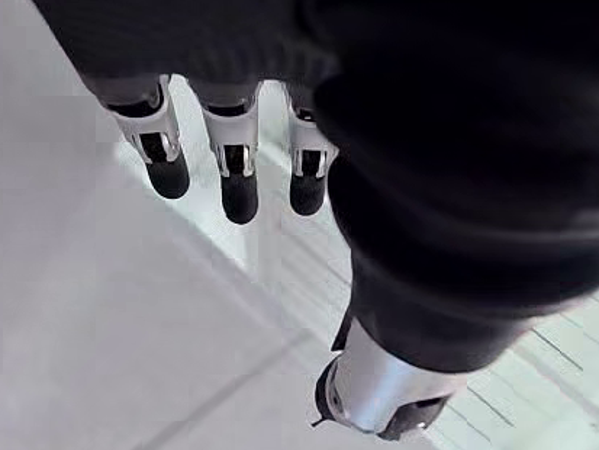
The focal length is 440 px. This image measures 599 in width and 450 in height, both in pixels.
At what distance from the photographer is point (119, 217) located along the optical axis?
1022 millimetres

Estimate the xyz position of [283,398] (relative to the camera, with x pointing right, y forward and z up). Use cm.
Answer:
(-4.0, 90.4, -37.9)

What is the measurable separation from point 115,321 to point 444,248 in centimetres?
83.6

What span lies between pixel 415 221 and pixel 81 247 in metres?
0.932

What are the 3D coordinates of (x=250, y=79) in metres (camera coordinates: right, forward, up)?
(-0.008, 0.071, 0.023)

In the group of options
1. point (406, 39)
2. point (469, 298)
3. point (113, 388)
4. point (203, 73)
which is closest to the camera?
point (406, 39)

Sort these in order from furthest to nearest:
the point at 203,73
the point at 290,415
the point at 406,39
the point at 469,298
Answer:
the point at 290,415 > the point at 469,298 > the point at 203,73 > the point at 406,39

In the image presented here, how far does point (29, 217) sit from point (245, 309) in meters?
0.500

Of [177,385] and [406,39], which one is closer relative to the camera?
[406,39]

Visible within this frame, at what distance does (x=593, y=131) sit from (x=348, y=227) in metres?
0.046

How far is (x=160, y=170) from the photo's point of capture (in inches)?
5.62

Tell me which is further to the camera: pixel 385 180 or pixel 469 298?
pixel 469 298

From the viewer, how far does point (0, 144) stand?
96.8 centimetres

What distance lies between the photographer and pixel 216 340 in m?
0.921

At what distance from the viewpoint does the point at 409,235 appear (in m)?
0.101

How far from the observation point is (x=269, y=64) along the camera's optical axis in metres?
0.065

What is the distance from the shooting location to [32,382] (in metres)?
0.650

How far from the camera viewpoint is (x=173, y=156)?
13.9cm

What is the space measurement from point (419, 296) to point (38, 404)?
28.79 inches

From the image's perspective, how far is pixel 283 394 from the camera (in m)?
0.914

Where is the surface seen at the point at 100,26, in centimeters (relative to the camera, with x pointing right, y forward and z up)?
(-2.9, 6.5, 2.8)

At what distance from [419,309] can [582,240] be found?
0.162 ft

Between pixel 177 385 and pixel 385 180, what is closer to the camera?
pixel 385 180
